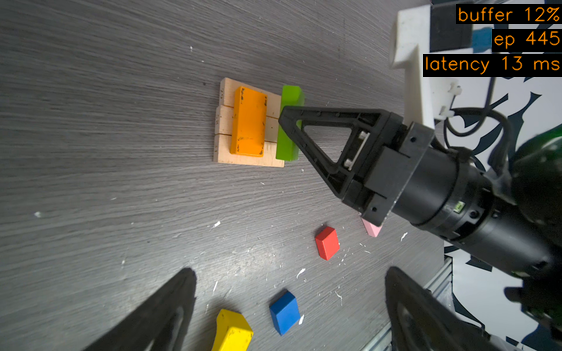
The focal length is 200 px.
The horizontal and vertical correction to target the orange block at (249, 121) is 32mm left and 42mm up.
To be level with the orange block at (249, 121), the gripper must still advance 120mm.
